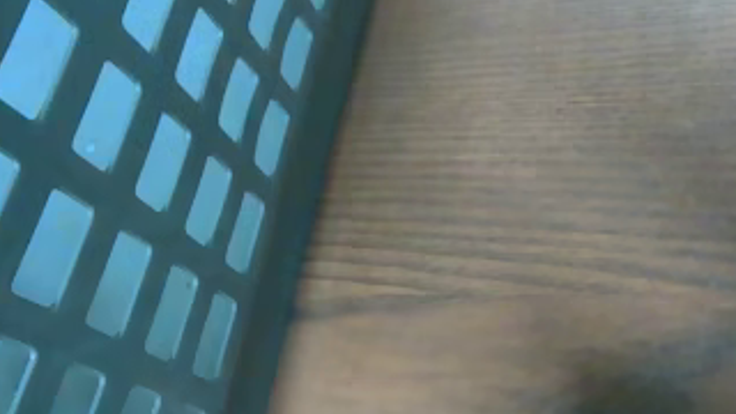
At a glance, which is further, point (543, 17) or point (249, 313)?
point (543, 17)

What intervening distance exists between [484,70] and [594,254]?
0.310 feet

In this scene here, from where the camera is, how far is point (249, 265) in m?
0.249

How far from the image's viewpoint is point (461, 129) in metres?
0.292

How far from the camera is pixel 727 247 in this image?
0.738 feet

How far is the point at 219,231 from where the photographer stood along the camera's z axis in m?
0.232

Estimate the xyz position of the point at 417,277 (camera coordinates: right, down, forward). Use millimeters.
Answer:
(18, 25, 270)

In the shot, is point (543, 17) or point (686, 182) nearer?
point (686, 182)

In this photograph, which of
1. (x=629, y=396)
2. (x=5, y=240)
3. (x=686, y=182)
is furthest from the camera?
(x=686, y=182)

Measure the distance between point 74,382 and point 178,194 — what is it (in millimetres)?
56

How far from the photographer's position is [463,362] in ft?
0.812

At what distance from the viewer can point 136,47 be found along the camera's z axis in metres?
0.201

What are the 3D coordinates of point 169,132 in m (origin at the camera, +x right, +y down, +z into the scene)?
(-0.051, -0.019, 0.212)

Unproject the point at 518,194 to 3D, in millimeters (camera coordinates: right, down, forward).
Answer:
(55, -5, 268)

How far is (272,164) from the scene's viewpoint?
0.262 meters

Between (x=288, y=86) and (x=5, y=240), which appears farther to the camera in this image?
(x=288, y=86)

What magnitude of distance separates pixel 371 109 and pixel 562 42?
0.082 meters

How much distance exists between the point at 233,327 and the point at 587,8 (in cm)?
18.1

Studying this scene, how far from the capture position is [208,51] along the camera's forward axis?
0.226 metres

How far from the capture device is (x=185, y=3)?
0.217m

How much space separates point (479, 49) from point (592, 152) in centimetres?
7.1

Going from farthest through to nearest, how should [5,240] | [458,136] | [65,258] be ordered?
[458,136] → [65,258] → [5,240]

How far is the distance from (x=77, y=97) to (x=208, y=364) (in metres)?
0.089
